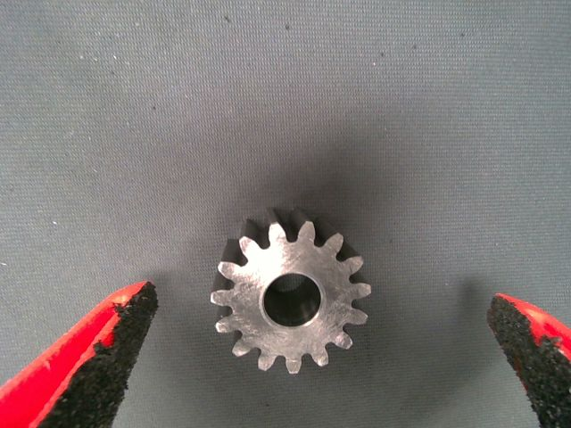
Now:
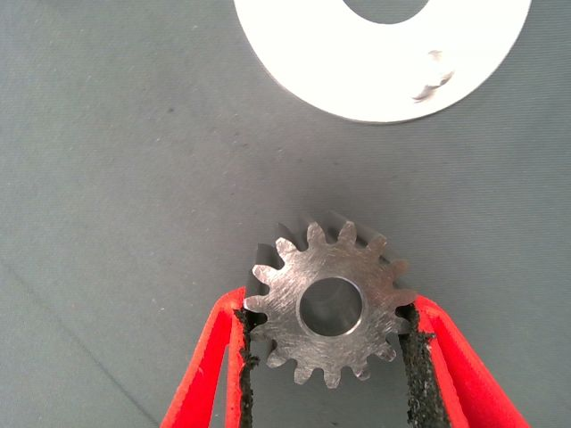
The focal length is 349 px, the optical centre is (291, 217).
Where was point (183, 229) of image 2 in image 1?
[29, 138]
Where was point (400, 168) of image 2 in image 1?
[389, 48]
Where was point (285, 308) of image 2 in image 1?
moved
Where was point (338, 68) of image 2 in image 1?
out of view
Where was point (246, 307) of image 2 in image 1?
on the gripper
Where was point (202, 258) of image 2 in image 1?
[65, 187]
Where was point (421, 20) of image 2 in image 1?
out of view
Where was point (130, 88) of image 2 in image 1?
out of view
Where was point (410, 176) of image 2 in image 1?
[406, 61]
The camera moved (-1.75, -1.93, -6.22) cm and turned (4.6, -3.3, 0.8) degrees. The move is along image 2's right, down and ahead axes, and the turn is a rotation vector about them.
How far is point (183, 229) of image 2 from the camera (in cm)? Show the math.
Match in image 1: (29, 138)
Lens distortion: small
Corrected for the turn = (29, 138) rotated by (-4.6, 3.3, -0.8) degrees = (62, 173)
Disparity in x = 62 - 183 = -121 px
Pixels from centre = 62 - 291 = -229 px
Depth = (focal length * move right - pixels from centre * move ahead) / disparity = (349 * (-1.75) - (-229) * (-6.22)) / (-121) = (-610.75 - 1424.38) / (-121) = -2035.13 / (-121) = 16.8 cm
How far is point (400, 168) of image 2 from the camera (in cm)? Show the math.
Match in image 1: (389, 48)
Lens distortion: small
Corrected for the turn = (389, 48) rotated by (-4.6, 3.3, -0.8) degrees = (405, 77)
Disparity in y = 77 - 168 = -91 px
Pixels from centre = 77 - 217 = -140 px
Depth = (focal length * move down - pixels from centre * move ahead) / disparity = (349 * (-1.93) - (-140) * (-6.22)) / (-91) = (-673.57 - 870.8) / (-91) = -1544.37 / (-91) = 17.0 cm
